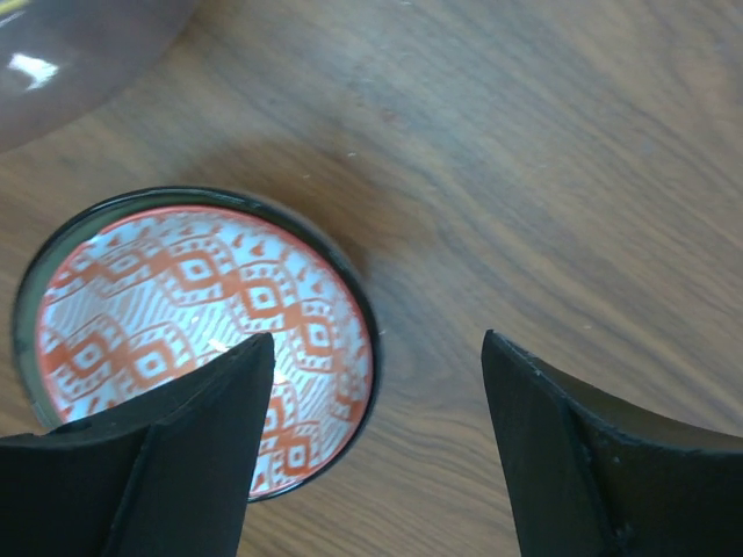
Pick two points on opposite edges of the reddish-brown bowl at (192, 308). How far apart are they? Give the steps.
Real span ≈ 12.5 cm
Edge pixels: (28, 267), (377, 395)
Apparent span = √((377 − 28)² + (395 − 267)²) = 372 px
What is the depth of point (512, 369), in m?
0.12
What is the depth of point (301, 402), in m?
0.20
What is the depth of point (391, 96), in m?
0.20
